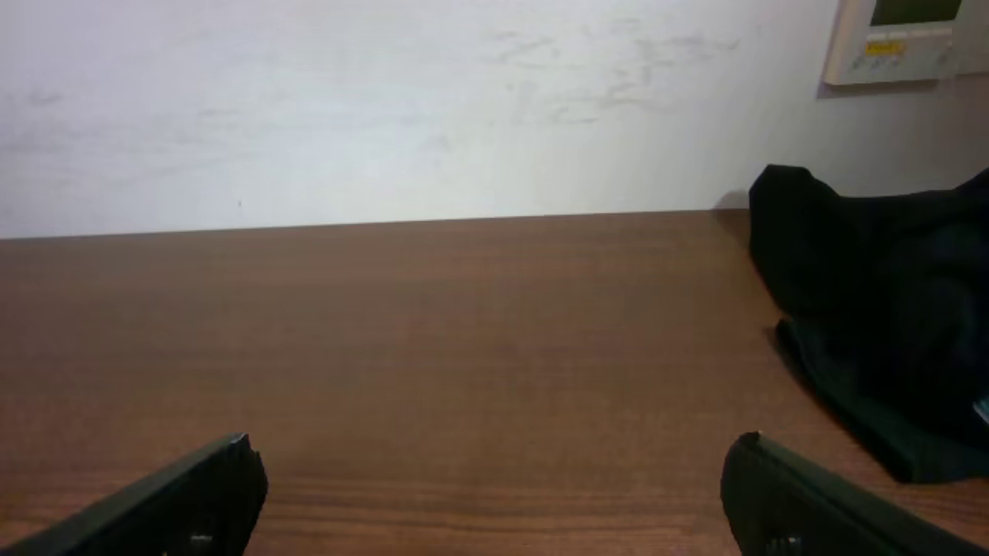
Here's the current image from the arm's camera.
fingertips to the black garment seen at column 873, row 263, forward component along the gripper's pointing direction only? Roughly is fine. 11 inches
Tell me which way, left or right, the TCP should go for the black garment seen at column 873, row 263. Right
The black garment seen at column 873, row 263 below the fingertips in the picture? No
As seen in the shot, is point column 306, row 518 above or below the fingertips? Below
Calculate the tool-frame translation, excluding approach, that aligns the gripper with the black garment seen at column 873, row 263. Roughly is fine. 11 inches right, then 3 inches down
